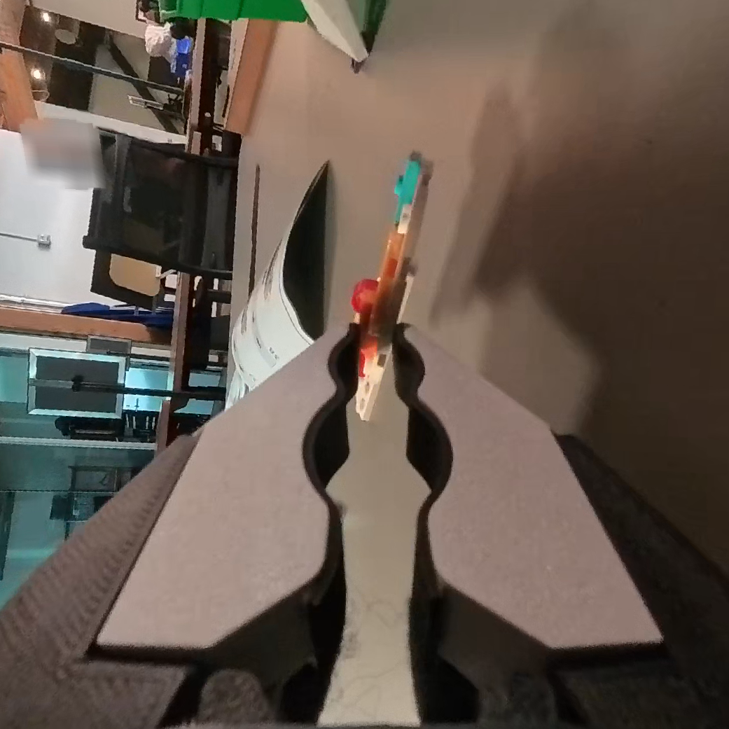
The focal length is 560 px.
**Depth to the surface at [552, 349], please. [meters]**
0.128 meters

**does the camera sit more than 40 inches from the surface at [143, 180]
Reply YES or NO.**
YES

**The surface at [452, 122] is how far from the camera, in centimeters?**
18.8 centimeters

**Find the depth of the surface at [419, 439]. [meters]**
0.106 meters

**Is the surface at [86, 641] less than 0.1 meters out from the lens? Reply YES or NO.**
YES

